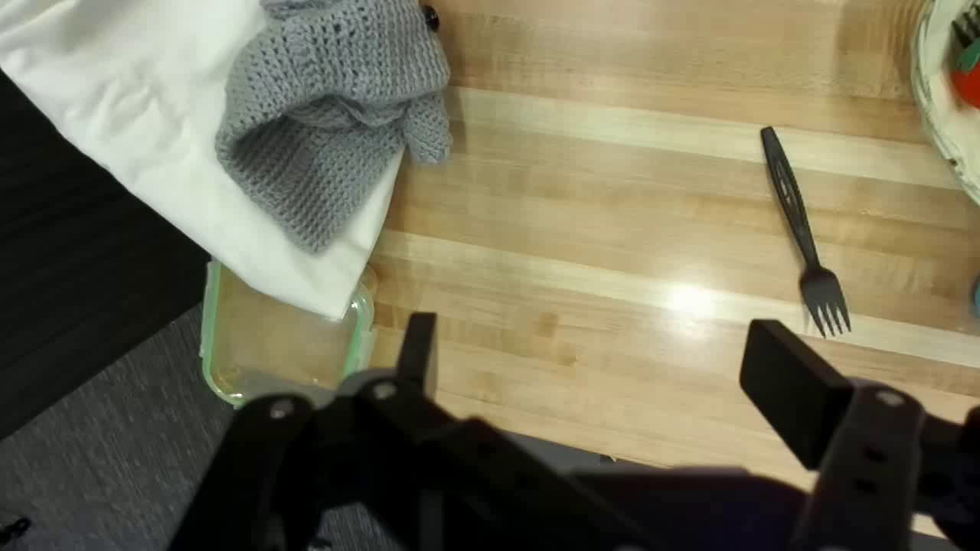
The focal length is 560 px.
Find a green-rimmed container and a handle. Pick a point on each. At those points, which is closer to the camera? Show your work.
Green-rimmed container: pixel (277, 349), depth ≈ 53.1 cm
Handle: pixel (784, 180), depth ≈ 40.3 cm
Comparison: 40.3 < 53.1
Answer: handle
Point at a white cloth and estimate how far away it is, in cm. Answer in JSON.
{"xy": [117, 63], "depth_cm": 34.3}
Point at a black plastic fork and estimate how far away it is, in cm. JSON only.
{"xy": [821, 291], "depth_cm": 42.9}
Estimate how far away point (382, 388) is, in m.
0.112
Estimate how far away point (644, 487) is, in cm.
9.1
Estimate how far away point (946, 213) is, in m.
0.390
